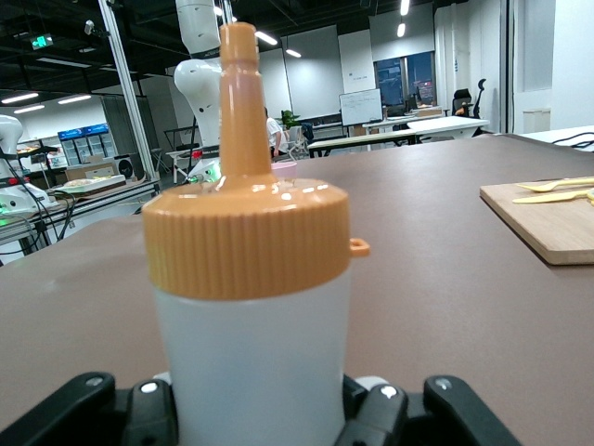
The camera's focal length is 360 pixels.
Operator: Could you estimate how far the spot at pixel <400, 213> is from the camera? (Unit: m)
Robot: Approx. 0.629 metres
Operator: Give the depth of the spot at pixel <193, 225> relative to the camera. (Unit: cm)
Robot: Approx. 7.9 centimetres
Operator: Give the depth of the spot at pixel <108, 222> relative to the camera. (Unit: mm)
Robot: Approx. 947 millimetres
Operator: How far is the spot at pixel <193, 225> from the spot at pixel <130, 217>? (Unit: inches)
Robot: Approx. 39.1 inches
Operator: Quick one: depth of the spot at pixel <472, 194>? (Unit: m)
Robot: Approx. 0.671 metres
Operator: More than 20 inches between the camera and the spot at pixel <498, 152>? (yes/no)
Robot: Yes
